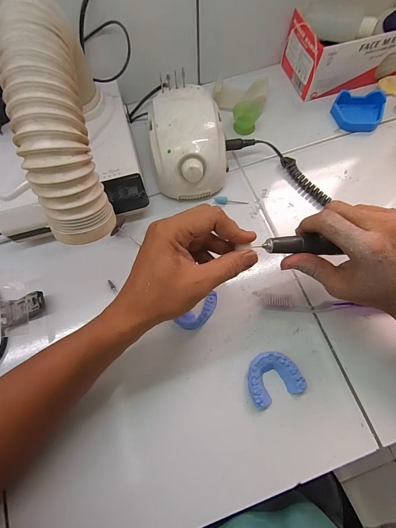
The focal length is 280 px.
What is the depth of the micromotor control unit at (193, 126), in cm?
39.7
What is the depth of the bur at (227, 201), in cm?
40.9
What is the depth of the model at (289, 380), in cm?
32.2
